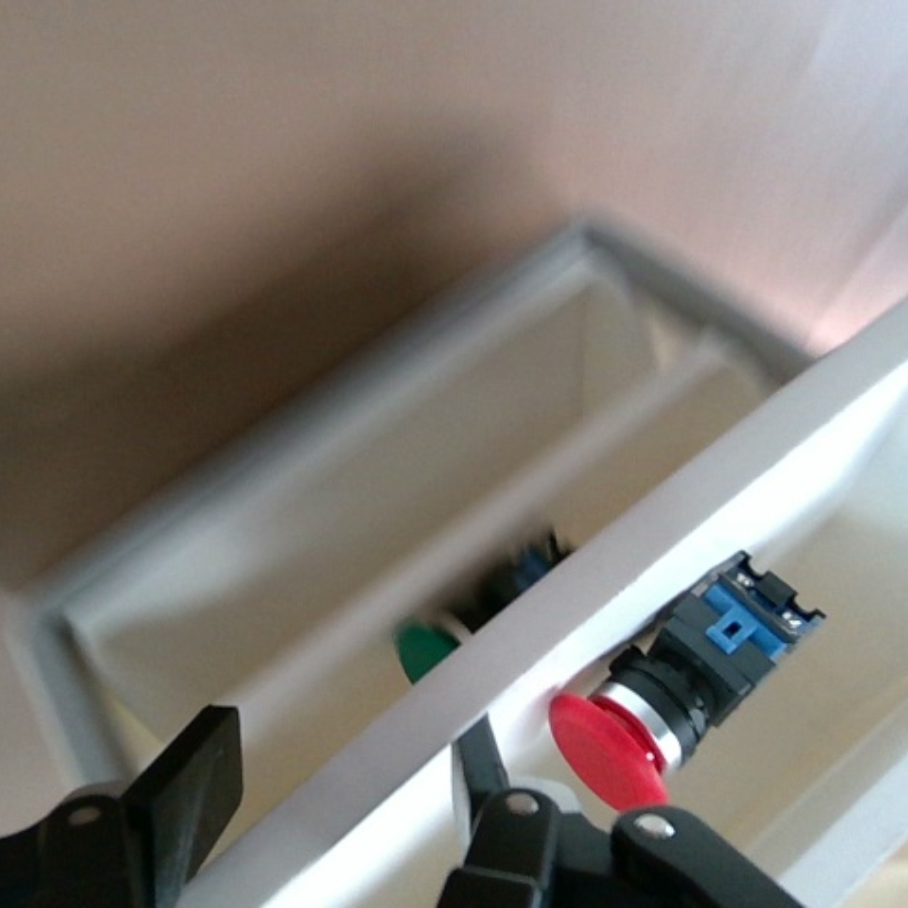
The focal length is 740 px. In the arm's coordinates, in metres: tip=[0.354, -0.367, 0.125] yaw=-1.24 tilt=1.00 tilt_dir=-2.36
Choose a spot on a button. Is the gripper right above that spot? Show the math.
Button: at (611, 740)
Spot straight below the gripper: (115, 381)
Gap right in the picture ~ 0.055 m
Gap up in the picture ~ -0.016 m
Picture right, in the arm's axes = (cos(yaw), sin(yaw)) = (cos(-1.24), sin(-1.24)) = (0.325, -0.946)
Picture up, in the arm's axes = (-sin(yaw), cos(yaw)) = (0.946, 0.325)
Move = gap right * picture right + gap up * picture up = 0.055 * (0.325, -0.946) + (-0.016) * (0.946, 0.325) = (0.003, -0.057) m
New position = tip + move = (0.354, -0.367) + (0.003, -0.057) = (0.357, -0.424) m
Distance to move = sqrt(0.003**2 + (-0.057)**2) = 0.057 m
Lined up (within 0.02 m)? 0.057 >= 0.02, so no
